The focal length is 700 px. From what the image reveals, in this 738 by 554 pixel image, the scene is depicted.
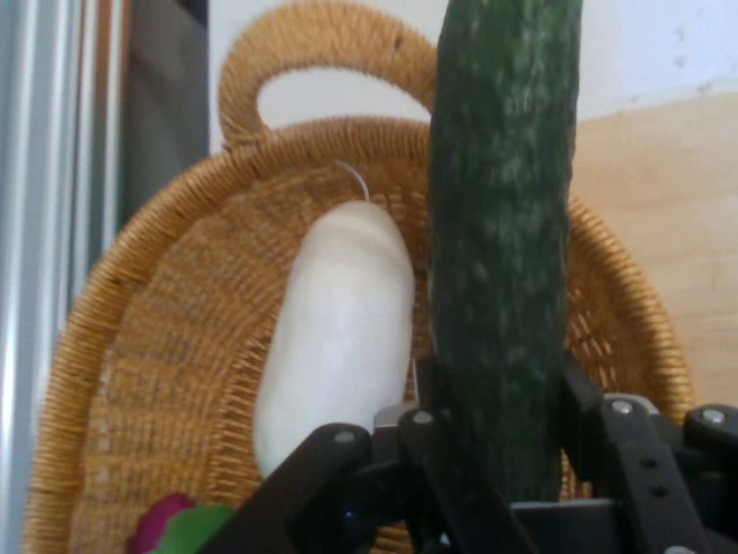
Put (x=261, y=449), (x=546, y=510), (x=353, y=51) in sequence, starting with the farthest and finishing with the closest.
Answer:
(x=261, y=449) > (x=353, y=51) > (x=546, y=510)

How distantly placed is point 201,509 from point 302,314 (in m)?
0.101

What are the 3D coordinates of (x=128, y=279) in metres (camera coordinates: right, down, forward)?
(-0.108, 0.002, 0.315)

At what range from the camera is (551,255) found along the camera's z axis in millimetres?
154

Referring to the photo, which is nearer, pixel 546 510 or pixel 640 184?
pixel 546 510

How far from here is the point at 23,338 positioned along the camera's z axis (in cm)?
45.8

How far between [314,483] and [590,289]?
17.5 cm

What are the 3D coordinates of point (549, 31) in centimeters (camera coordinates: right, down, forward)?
(3.7, -5.1, 14.6)

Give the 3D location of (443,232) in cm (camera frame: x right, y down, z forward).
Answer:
(1.7, -1.0, 15.7)

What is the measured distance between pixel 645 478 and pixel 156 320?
0.267m

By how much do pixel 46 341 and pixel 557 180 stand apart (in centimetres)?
40.6

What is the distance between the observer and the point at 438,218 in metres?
0.159

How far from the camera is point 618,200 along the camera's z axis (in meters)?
0.305

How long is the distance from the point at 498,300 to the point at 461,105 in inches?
1.69

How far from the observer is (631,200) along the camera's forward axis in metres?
0.304

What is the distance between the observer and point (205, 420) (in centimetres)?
34.7

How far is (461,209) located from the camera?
0.153 meters

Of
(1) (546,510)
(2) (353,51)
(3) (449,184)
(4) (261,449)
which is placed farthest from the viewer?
(4) (261,449)

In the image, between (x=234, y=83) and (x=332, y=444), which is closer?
(x=332, y=444)

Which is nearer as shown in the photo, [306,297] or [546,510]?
[546,510]

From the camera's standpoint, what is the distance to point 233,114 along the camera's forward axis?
0.277 m

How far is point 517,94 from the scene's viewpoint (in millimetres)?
145
